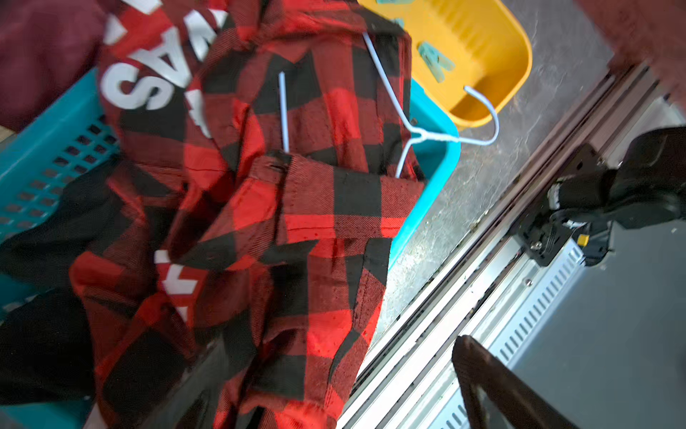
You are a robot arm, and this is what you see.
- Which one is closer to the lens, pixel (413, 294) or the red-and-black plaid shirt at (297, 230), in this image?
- the red-and-black plaid shirt at (297, 230)
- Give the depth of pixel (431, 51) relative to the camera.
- 13.4 inches
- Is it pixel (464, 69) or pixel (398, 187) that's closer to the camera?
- pixel (398, 187)
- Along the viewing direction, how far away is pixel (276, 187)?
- 6.2 inches
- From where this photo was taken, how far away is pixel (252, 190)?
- 5.7 inches
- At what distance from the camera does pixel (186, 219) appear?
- 6.1 inches
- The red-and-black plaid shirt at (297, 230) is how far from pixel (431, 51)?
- 13.2 inches
